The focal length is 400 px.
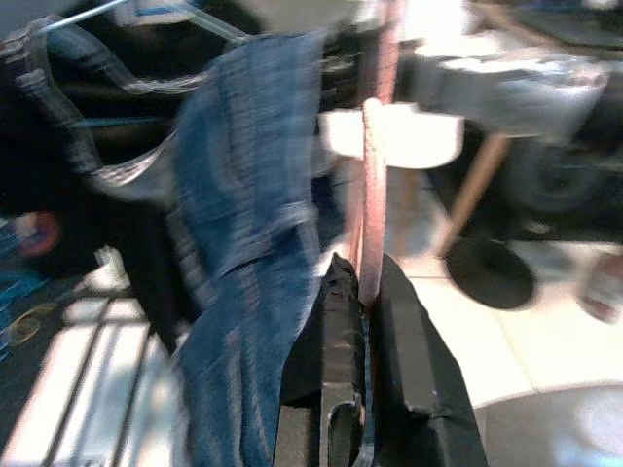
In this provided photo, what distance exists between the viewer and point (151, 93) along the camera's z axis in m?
0.407

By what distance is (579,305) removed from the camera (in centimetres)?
107.5

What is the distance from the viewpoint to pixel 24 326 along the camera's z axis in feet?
2.940

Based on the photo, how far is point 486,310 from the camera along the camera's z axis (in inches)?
41.47

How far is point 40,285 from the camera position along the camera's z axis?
959 millimetres

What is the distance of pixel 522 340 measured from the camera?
100.2cm

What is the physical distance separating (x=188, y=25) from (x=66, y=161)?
0.199m

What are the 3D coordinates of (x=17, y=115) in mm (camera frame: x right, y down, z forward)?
(-268, -106, 353)

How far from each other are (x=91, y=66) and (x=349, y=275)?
0.401 metres

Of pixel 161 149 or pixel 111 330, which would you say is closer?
pixel 161 149

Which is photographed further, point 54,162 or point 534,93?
point 54,162

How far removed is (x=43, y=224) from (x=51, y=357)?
1.893 ft

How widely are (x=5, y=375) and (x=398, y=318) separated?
1042mm

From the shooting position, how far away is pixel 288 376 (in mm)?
71

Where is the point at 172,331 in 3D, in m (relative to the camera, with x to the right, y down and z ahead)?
(-0.268, 0.184, 0.741)

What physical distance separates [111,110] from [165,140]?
58 millimetres

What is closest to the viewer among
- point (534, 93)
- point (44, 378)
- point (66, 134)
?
point (534, 93)

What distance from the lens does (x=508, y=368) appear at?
0.951 metres

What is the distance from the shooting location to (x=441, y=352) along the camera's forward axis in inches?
2.69

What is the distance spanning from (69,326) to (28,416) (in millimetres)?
196

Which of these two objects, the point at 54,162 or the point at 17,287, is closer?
the point at 54,162

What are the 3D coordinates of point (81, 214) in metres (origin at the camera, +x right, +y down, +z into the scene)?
(-0.268, -0.022, 0.450)

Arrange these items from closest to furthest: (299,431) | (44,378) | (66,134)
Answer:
1. (299,431)
2. (66,134)
3. (44,378)
